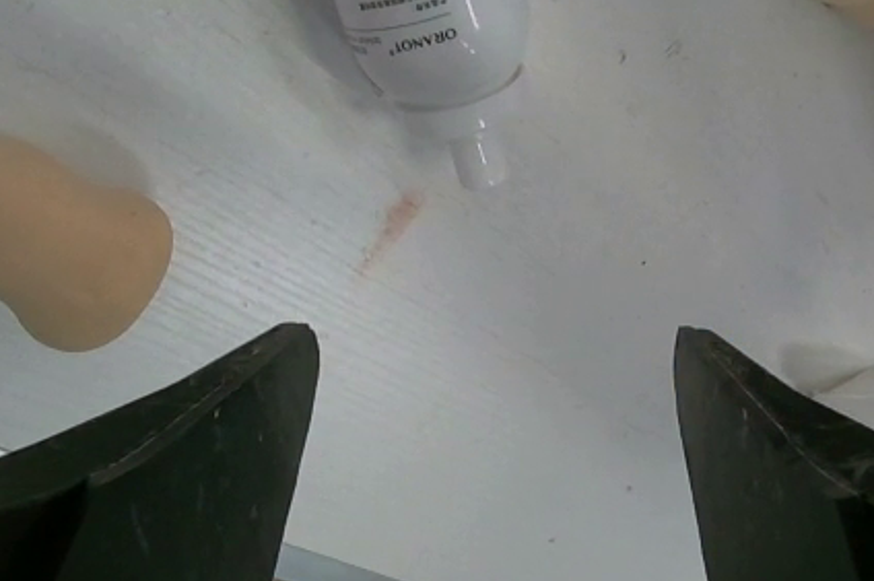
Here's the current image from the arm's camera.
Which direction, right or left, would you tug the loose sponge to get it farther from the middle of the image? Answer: Left.
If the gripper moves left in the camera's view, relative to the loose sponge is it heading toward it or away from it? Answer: Toward it.
